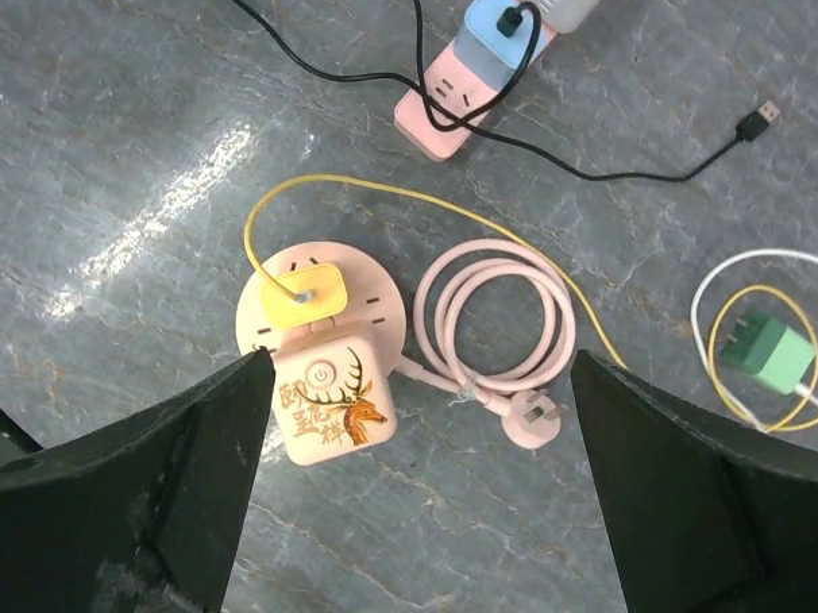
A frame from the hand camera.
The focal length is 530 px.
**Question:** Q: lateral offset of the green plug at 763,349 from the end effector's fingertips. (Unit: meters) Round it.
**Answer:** 0.23 meters right, approximately.

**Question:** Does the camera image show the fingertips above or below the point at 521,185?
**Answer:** In the camera image, the fingertips are below the point at 521,185.

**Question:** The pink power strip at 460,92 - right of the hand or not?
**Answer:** yes

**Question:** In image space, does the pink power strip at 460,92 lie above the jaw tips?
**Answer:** Yes.

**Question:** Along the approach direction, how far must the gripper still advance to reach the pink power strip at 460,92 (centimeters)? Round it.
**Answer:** Estimated 21 centimeters.

